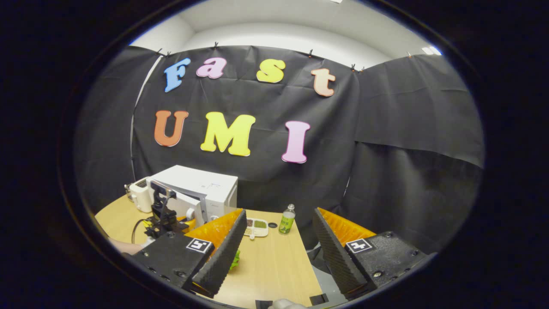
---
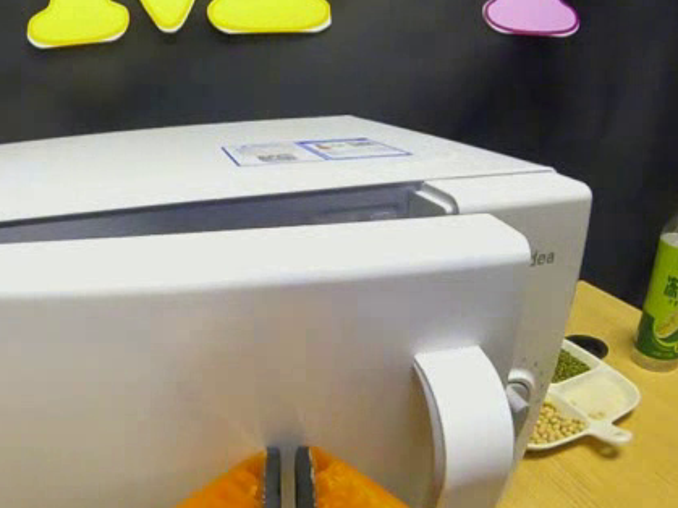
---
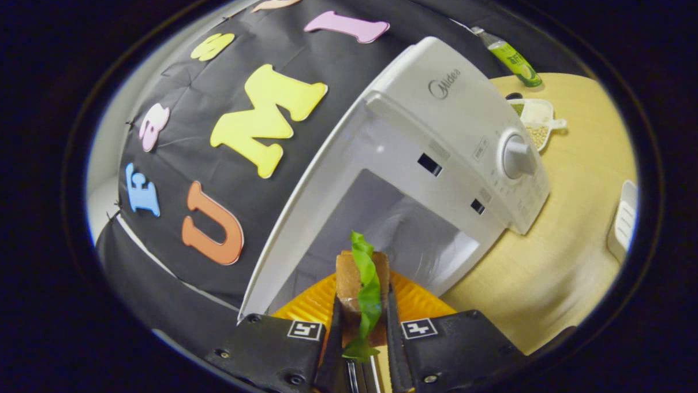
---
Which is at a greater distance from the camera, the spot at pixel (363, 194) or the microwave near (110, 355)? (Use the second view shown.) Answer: Probably the spot at pixel (363, 194).
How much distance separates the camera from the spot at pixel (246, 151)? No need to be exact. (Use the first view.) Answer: 35 in or so.
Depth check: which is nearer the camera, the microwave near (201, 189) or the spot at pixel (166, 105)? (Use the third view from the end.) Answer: It's the microwave near (201, 189).
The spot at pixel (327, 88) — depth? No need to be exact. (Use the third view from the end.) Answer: Approximately 32 in.
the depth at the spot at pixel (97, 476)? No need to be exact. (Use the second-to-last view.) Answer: Roughly 5 in from the viewpoint.
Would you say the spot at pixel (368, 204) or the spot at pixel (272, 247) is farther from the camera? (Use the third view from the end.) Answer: The spot at pixel (368, 204) is farther.
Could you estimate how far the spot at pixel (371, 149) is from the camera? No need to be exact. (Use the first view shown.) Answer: Roughly 27 in from the viewpoint.
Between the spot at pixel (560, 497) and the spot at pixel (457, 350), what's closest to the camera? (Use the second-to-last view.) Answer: It looks like the spot at pixel (457, 350) is nearer.
